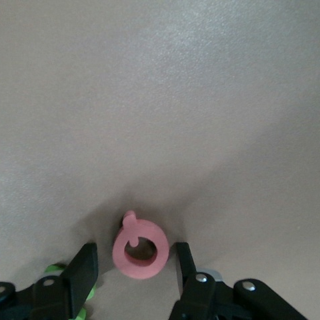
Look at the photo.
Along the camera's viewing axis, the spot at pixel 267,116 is 15 centimeters out.
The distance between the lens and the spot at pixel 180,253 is 14 centimeters.
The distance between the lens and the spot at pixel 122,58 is 14 centimeters.
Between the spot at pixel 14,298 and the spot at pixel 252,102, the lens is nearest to the spot at pixel 14,298.
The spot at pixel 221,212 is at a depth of 16 centimeters.
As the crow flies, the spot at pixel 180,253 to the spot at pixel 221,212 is 3 centimeters.
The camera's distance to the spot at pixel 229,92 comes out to 15 centimeters.
